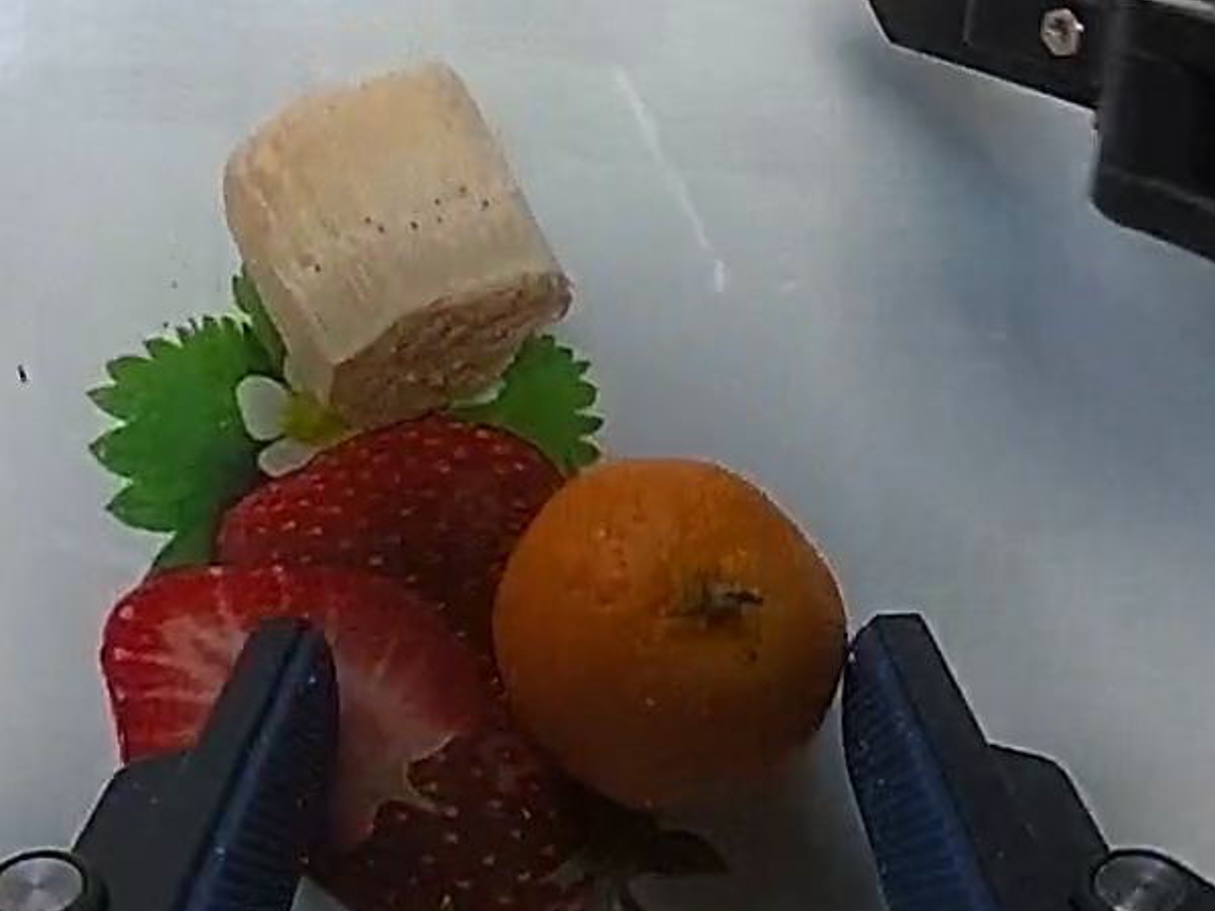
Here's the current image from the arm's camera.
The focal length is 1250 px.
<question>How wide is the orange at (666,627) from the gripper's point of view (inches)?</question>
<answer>~1.3 in</answer>
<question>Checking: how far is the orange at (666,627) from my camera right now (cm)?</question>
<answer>~10.9 cm</answer>
